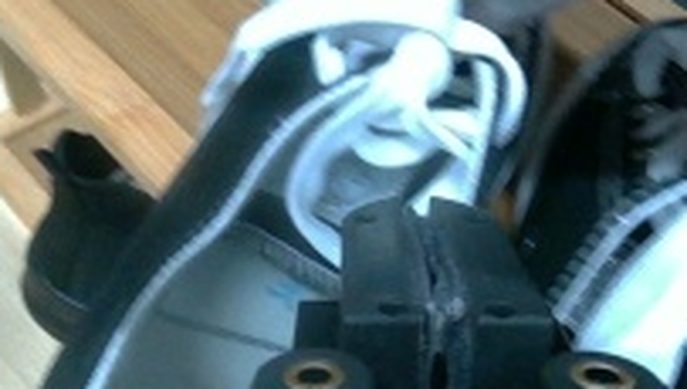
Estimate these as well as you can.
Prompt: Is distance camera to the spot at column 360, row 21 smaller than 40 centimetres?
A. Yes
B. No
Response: A. Yes

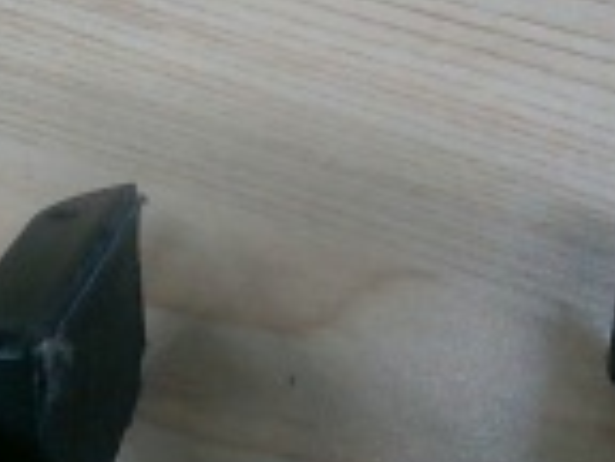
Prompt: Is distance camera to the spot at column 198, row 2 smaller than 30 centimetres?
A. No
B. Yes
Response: B. Yes

